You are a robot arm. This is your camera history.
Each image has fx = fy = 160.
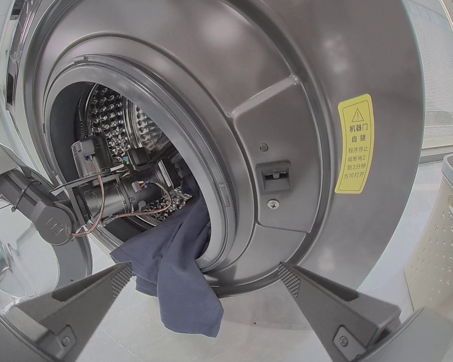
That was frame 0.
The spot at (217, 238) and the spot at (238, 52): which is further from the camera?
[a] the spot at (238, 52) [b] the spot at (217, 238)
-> b
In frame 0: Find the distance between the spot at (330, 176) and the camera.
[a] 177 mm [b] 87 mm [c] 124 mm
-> b
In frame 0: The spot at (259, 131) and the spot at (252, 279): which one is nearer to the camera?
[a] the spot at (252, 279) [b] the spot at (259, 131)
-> b
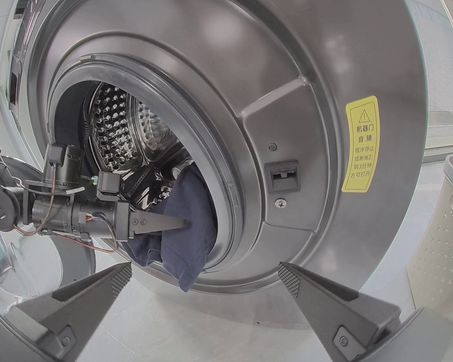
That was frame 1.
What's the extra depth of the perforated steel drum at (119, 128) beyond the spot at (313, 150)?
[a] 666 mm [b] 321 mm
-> b
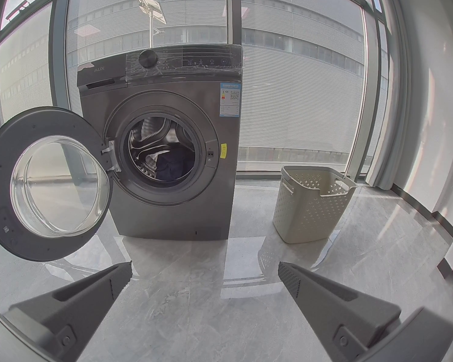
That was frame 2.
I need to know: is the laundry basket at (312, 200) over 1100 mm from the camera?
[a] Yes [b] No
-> b
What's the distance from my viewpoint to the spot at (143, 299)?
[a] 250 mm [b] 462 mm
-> b
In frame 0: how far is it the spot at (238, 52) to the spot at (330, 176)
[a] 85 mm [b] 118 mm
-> a
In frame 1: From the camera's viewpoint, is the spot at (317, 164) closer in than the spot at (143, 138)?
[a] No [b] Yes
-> b
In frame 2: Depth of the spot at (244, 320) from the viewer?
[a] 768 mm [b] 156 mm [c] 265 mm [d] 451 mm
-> d
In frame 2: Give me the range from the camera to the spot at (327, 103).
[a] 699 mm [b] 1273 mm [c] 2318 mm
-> b
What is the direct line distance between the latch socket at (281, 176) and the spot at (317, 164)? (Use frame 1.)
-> 24 mm
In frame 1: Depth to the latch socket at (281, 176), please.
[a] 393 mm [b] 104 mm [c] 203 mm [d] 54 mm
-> b
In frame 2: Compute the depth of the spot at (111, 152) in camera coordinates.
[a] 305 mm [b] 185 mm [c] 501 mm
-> c
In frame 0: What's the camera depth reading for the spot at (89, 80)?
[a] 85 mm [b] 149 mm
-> a
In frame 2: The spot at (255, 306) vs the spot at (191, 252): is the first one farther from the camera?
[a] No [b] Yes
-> a
